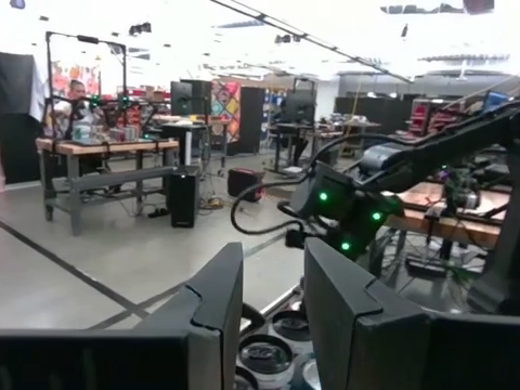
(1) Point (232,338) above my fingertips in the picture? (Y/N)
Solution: N.
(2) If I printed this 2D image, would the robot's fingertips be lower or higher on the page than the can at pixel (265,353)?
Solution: Higher.
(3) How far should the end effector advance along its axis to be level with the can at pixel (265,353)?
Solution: 169 millimetres.
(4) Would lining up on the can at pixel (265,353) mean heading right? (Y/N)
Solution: Y.
